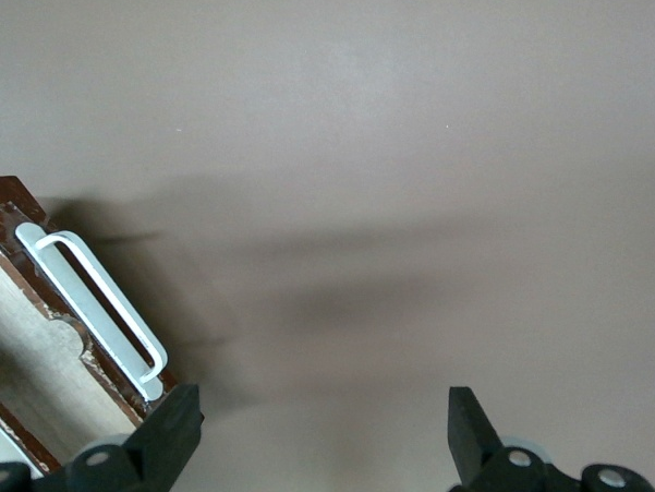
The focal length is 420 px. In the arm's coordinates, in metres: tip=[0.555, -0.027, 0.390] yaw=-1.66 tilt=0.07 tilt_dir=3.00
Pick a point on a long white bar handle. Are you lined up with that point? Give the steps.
Long white bar handle: pixel (39, 243)
Going straight down, the gripper lands at: (342, 204)
Offset right in the picture ≈ -0.277 m
Offset up in the picture ≈ -0.008 m
Picture right, in the arm's axes = (cos(yaw), sin(yaw)) = (cos(-1.66), sin(-1.66)) = (-0.089, -0.996)
Picture up, in the arm's axes = (-sin(yaw), cos(yaw)) = (0.996, -0.089)
Move = offset right · picture right + offset up · picture up = -0.277 · (-0.089, -0.996) + (-0.008) · (0.996, -0.089) = (0.017, 0.277) m
Target = tip + move = (0.555, -0.027) + (0.017, 0.277) = (0.572, 0.250) m
Length of the move = √(0.017² + 0.277²) = 0.278 m
Lined up (within 0.02 m)? 0.278 ≥ 0.02, so no
